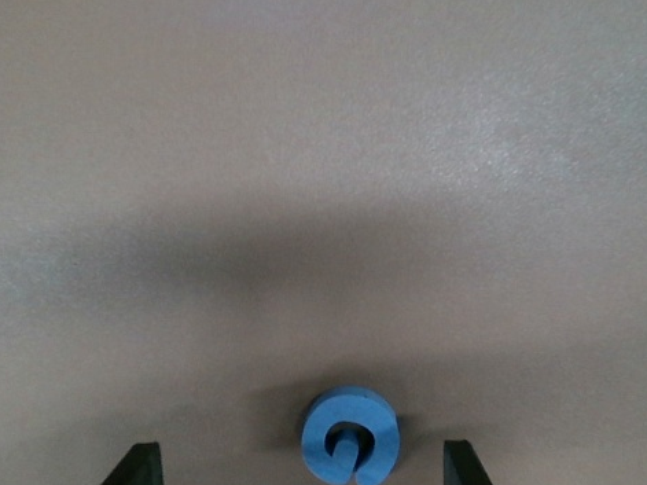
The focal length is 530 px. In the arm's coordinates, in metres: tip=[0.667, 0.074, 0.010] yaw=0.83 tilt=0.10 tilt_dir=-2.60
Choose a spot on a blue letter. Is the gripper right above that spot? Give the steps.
Blue letter: at (352, 437)
Going straight down, the gripper lands at: (307, 441)
Error right in the picture ≈ 0.015 m
Error up in the picture ≈ 0.001 m
Picture right, in the arm's axes = (cos(yaw), sin(yaw)) = (cos(0.83), sin(0.83)) = (0.675, 0.738)
Picture up, in the arm's axes = (-sin(yaw), cos(yaw)) = (-0.738, 0.675)
Move = error right × picture right + error up × picture up = 0.015 × (0.675, 0.738) + 0.001 × (-0.738, 0.675) = (0.009, 0.012) m
Target = tip + move = (0.667, 0.074) + (0.009, 0.012) = (0.676, 0.086) m
Length of the move = √(0.009² + 0.012²) = 0.015 m
Lined up (within 0.02 m)? 0.015 < 0.02, so yes
